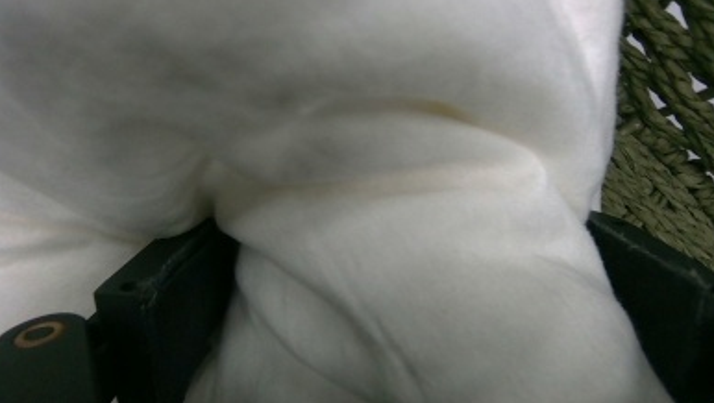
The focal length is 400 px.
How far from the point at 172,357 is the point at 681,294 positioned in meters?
0.087

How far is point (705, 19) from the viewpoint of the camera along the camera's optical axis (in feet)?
0.289

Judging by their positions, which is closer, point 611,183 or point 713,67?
point 713,67

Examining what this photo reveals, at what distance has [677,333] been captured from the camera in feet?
0.217

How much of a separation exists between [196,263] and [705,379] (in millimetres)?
91

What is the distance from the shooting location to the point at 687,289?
0.215 feet

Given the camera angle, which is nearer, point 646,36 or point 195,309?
point 195,309

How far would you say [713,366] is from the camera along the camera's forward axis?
0.064 m

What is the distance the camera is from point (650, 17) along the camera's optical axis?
0.321 feet

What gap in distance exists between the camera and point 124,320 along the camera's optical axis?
2.54 inches

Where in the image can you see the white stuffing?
(376, 259)

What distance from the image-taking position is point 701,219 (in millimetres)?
117

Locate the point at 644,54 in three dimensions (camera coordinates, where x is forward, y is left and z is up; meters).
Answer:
(0.105, -0.076, 0.039)

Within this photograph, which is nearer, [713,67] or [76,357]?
[76,357]

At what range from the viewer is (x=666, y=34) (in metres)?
0.097

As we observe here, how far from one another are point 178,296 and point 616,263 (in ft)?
0.274

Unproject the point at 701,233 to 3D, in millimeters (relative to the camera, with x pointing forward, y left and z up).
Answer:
(118, -103, -10)
